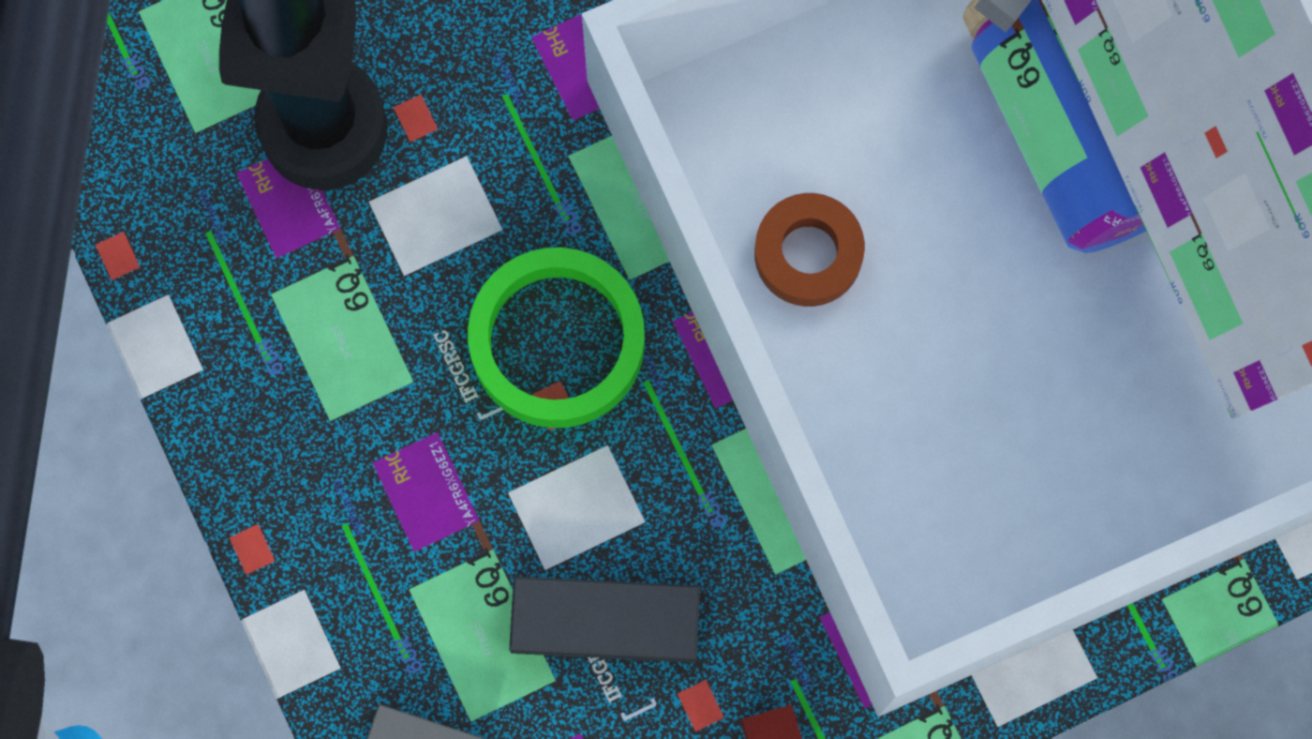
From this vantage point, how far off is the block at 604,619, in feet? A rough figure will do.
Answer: 5 ft
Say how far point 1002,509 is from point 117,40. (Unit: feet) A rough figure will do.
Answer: 2 ft
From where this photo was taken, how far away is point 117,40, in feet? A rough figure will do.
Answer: 5 ft
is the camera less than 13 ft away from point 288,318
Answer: yes
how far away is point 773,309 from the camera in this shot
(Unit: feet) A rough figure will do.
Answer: 5 ft
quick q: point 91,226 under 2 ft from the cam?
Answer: no
